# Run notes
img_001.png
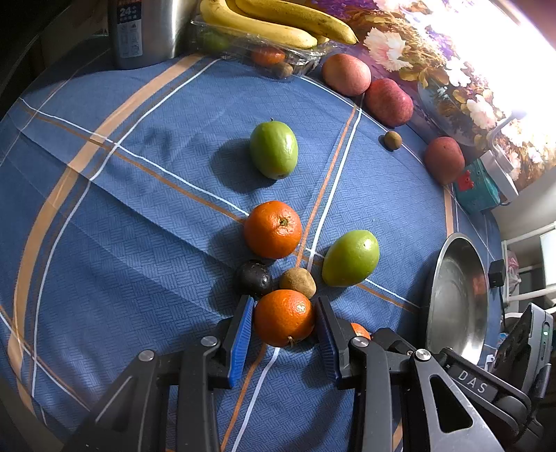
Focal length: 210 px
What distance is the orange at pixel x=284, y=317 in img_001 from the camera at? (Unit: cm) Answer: 10.4
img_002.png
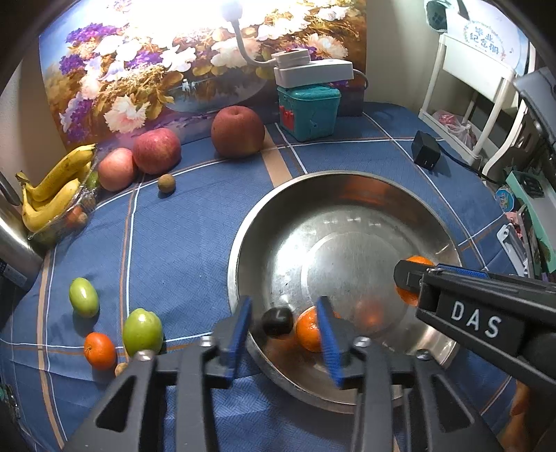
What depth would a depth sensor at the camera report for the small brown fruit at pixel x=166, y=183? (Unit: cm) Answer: 23.6
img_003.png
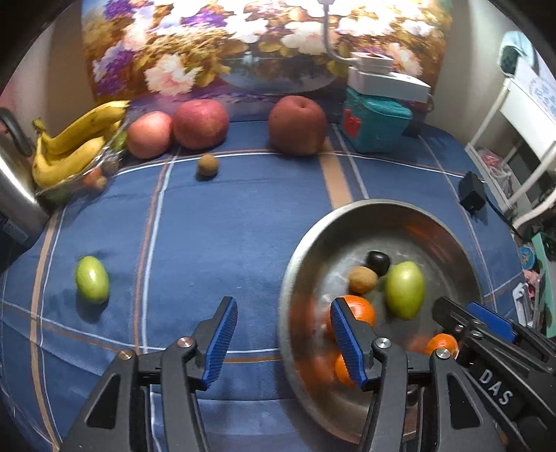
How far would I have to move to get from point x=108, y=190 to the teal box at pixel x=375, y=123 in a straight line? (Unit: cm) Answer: 36.8
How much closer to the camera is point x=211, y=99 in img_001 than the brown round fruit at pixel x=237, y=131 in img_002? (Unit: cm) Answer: 6.6
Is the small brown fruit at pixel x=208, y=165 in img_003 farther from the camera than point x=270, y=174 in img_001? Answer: yes
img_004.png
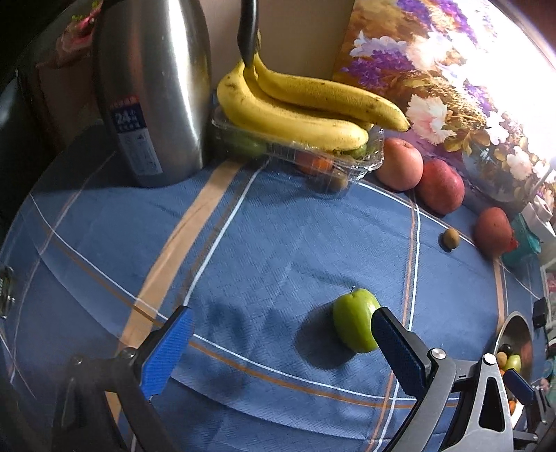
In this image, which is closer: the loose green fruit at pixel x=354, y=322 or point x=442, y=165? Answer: loose green fruit at pixel x=354, y=322
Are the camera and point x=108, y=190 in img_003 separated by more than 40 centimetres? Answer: no
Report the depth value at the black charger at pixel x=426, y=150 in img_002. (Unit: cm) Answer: 25.4
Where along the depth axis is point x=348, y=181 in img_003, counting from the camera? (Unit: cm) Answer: 23.7
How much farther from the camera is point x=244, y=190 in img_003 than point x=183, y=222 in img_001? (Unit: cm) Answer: 8.1
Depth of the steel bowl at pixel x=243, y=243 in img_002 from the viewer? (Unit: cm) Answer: 17.7
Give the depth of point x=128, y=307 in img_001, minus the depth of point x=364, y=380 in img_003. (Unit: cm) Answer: 5.4
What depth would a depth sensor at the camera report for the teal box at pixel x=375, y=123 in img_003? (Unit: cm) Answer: 22.3
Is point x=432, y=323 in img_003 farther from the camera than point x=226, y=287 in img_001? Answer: yes
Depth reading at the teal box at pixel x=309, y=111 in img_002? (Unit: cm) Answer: 25.6
